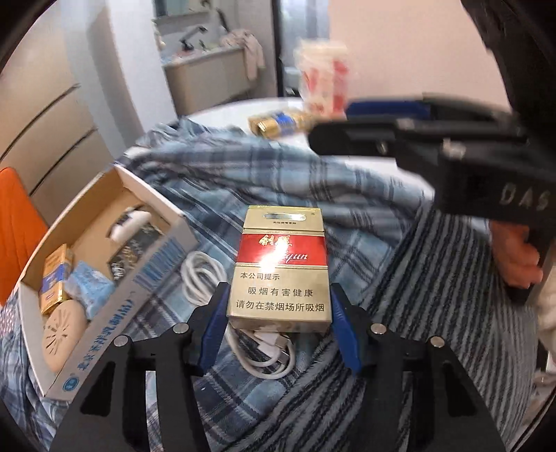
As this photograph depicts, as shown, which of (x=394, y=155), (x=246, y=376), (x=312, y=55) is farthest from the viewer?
(x=312, y=55)

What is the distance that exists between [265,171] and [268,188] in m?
0.018

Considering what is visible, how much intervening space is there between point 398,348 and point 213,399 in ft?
0.411

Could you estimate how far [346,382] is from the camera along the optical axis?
0.088 m

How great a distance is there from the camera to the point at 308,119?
0.984 feet

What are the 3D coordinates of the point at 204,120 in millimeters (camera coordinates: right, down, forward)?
(-144, -221, 366)

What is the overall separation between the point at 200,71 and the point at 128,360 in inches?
58.59

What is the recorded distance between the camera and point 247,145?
224mm

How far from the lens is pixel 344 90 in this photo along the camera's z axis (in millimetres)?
280

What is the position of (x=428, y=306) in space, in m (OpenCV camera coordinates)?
(0.114, 0.056, 0.123)

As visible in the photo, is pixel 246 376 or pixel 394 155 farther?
pixel 246 376

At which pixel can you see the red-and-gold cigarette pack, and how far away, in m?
(280, 268), 0.122 m

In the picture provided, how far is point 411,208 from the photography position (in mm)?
172

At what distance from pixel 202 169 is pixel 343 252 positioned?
0.175m

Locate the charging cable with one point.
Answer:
(202, 275)

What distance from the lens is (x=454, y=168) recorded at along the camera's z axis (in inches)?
1.58

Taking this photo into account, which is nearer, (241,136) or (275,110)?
(241,136)

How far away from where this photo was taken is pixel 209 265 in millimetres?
170

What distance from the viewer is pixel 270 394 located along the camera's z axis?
0.351 ft
